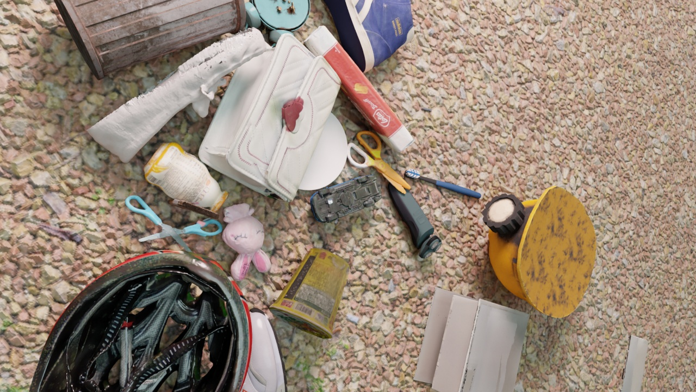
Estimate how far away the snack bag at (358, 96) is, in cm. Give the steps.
Opposite edges: (312, 32), (406, 147)
Real size across the line of sight ≈ 23.0 cm
Size in pixels = √((406 − 312)² + (147 − 32)²) = 149 px
Focal length ≈ 500 px
Distance from the camera = focal length × real size / size in pixels = 500 × 23.0 / 149 = 77.2 cm
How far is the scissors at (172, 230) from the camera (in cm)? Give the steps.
Opposite edges: (124, 200), (222, 230)
Real size across the line of sight ≈ 13.4 cm
Size in pixels = √((222 − 124)² + (230 − 200)²) = 102 px
Distance from the camera = focal length × real size / size in pixels = 500 × 13.4 / 102 = 65.7 cm
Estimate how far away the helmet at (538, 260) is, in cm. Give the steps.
Opposite edges: (552, 186), (552, 317)
Real size across the line of sight ≈ 23.2 cm
Size in pixels = 317 − 186 = 131 px
Distance from the camera = focal length × real size / size in pixels = 500 × 23.2 / 131 = 88.5 cm
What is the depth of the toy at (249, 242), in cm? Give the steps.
Opposite edges: (227, 207), (244, 278)
Real size across the line of sight ≈ 10.3 cm
Size in pixels = √((244 − 227)² + (278 − 207)²) = 73 px
Distance from the camera = focal length × real size / size in pixels = 500 × 10.3 / 73 = 70.5 cm
